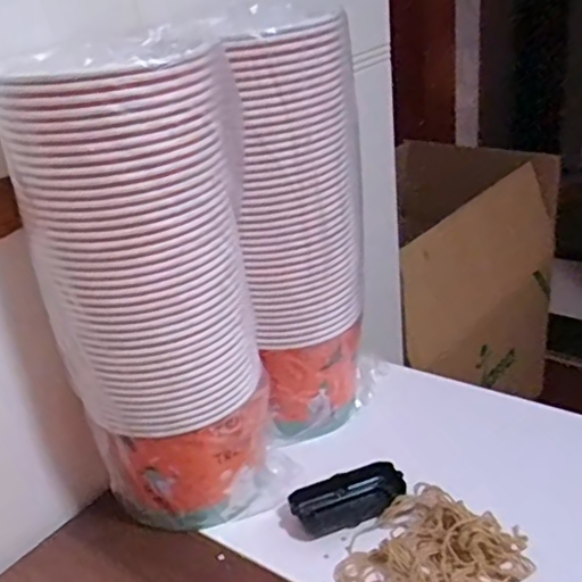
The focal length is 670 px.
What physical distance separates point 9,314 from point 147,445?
0.604 ft

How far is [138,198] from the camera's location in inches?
18.72

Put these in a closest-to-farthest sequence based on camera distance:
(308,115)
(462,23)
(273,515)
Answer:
(308,115) → (273,515) → (462,23)

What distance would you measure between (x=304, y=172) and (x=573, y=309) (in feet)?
6.748

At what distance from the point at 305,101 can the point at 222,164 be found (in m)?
0.099

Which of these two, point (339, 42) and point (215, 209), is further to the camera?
point (339, 42)

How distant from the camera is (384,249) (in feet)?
3.733

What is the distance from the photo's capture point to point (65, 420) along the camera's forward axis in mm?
657

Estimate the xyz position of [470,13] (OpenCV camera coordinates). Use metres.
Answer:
(0.582, -0.902, 2.223)

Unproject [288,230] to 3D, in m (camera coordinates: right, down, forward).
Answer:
(-0.003, -0.055, 0.613)

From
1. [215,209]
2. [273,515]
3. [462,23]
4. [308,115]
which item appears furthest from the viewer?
[462,23]

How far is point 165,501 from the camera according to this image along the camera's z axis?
0.620 m

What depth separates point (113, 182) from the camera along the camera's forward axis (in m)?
0.470

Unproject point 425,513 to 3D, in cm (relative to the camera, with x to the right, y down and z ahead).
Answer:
(12.6, 20.8, 61.7)

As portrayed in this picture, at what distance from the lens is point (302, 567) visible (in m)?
0.589

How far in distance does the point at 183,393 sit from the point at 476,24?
6.757ft

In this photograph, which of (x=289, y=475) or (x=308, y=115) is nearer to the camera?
(x=308, y=115)

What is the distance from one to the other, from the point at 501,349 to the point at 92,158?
1.297 m

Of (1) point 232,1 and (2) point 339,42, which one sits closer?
(2) point 339,42

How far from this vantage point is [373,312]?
1194mm

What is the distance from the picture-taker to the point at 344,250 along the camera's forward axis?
0.660 metres

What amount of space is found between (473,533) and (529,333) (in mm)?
1131

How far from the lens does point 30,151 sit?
46.6 cm
